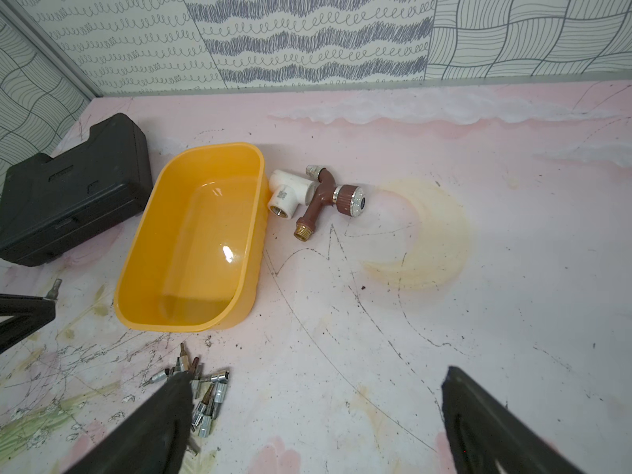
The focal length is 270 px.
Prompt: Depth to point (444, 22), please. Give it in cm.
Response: about 39.9 cm

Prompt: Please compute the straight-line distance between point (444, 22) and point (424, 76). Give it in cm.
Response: about 8.3 cm

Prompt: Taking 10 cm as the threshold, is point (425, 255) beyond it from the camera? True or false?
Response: true

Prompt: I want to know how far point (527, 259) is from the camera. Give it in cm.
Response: about 30.3 cm

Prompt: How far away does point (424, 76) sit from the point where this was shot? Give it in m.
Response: about 0.473 m

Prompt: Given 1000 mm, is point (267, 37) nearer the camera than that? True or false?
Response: true

